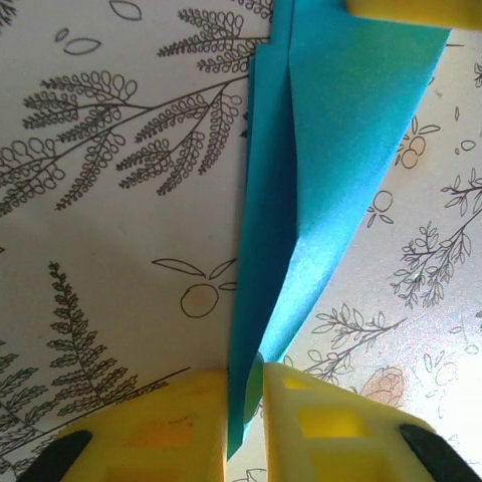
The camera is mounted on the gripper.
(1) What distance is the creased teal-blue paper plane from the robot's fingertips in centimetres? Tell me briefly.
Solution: Something like 7.3 centimeters.
